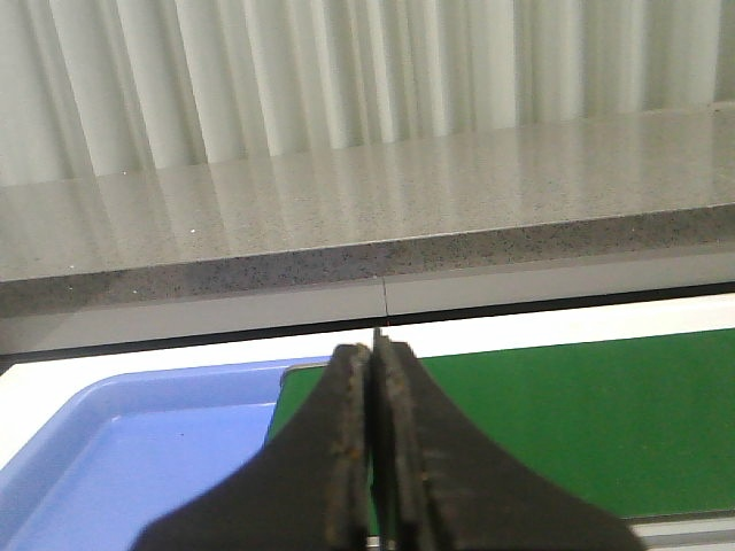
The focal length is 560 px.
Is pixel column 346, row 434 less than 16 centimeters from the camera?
Yes

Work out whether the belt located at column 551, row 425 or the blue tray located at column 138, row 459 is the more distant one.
Looks like the blue tray.

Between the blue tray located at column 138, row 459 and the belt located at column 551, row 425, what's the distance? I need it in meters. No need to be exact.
Around 0.31 meters.

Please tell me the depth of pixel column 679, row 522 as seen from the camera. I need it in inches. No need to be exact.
Depth: 10 inches.

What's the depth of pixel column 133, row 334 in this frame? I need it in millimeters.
Roughly 610 millimeters from the viewpoint.

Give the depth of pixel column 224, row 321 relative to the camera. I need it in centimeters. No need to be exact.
About 60 centimeters.

